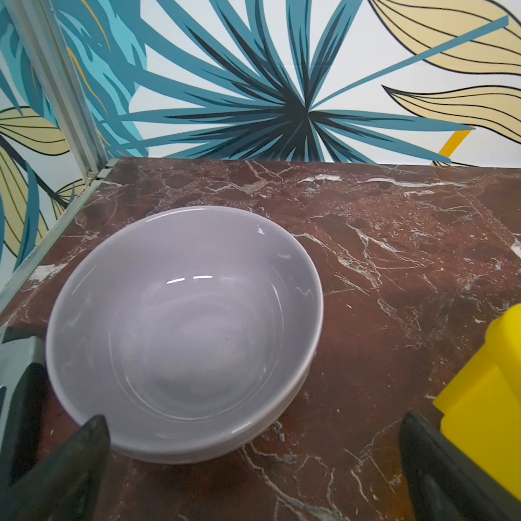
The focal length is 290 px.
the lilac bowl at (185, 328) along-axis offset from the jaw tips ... 4.8 inches
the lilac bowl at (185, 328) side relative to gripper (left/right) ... left
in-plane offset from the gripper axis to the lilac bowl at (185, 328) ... left by 2.0 inches and down by 2.3 inches
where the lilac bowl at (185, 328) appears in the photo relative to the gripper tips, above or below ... above
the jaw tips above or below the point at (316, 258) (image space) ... below
